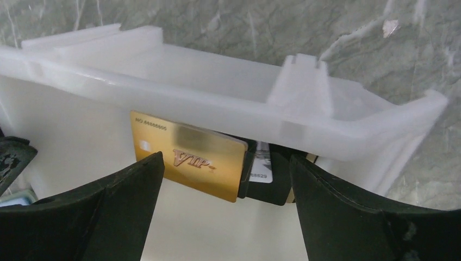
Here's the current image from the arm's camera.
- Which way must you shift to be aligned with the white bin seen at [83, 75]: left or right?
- Left.
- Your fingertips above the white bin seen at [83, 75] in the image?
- No.
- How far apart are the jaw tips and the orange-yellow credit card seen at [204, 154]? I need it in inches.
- About 0.6 in.
